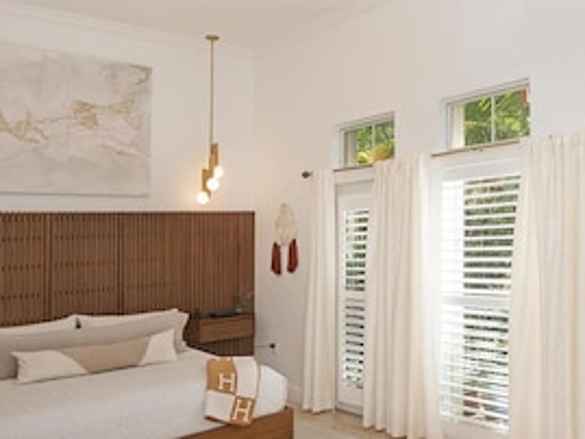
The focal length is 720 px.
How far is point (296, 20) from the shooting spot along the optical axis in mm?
6342

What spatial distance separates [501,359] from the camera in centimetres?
470

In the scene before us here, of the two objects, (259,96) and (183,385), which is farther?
(259,96)

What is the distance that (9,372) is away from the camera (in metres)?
5.45

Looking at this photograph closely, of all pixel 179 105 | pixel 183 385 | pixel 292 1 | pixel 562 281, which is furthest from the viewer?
pixel 179 105

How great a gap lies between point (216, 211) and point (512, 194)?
332 cm

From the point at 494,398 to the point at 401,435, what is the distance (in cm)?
84

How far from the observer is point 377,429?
220 inches

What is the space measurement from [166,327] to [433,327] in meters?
2.23

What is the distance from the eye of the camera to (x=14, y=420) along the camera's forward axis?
4.29 m

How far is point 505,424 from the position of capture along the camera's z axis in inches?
184

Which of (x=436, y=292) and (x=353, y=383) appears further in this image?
(x=353, y=383)

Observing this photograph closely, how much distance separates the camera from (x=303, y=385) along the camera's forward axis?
6498mm

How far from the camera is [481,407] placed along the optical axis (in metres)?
4.85

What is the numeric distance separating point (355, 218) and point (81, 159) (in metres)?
2.38

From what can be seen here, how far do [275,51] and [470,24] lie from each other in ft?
8.94

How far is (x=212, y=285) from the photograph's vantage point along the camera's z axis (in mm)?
6982

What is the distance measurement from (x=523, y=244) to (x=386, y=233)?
1328 millimetres

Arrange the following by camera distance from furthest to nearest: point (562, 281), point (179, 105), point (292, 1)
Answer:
1. point (179, 105)
2. point (292, 1)
3. point (562, 281)

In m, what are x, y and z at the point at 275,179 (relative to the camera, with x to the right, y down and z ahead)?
(-0.14, -0.41, 7.04)

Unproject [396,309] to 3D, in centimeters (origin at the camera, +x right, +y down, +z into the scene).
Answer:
(79, 65, 534)

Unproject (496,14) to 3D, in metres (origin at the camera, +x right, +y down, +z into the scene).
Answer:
(1.36, -1.37, 4.51)

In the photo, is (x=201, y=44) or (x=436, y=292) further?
(x=201, y=44)
